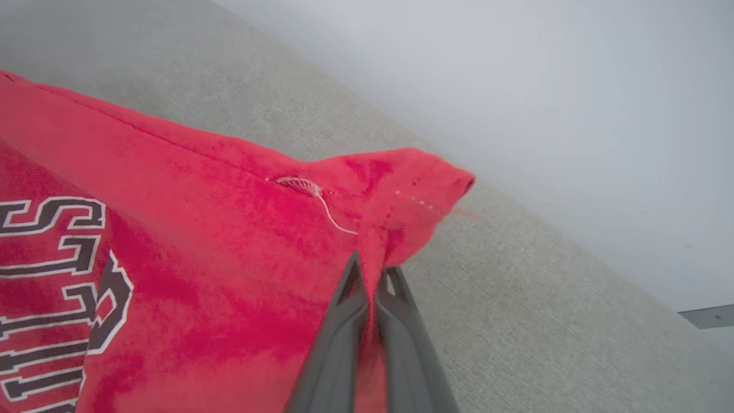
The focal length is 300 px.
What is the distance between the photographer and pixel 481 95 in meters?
0.368

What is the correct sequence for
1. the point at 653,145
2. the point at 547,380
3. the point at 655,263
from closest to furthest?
1. the point at 547,380
2. the point at 653,145
3. the point at 655,263

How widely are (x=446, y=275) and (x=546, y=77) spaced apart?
231 millimetres

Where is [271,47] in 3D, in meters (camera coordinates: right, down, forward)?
(-0.120, -0.198, 0.372)

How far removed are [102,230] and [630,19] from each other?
0.431 metres

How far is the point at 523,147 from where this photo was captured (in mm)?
389

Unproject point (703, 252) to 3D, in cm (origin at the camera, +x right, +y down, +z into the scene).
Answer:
(39.7, 5.4, 34.0)

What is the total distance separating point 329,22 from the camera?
16.70 inches

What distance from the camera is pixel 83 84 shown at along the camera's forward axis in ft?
1.060

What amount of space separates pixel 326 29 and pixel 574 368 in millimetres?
489

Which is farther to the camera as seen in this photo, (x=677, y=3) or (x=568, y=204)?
(x=568, y=204)

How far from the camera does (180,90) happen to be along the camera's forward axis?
12.72 inches

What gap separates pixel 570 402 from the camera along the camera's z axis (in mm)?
222

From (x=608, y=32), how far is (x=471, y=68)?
5.21 inches

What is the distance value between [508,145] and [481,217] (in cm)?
16.7

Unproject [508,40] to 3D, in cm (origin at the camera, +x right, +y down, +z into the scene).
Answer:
(14.3, -16.9, 30.2)

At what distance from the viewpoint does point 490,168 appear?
0.449m

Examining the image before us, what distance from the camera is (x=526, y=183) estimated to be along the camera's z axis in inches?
16.90

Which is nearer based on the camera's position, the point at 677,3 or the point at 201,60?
the point at 677,3

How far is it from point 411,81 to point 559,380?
37.0 centimetres

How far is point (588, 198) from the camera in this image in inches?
15.14

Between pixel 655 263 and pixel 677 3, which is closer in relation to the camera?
pixel 677 3

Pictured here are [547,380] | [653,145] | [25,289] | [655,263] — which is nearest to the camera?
[25,289]
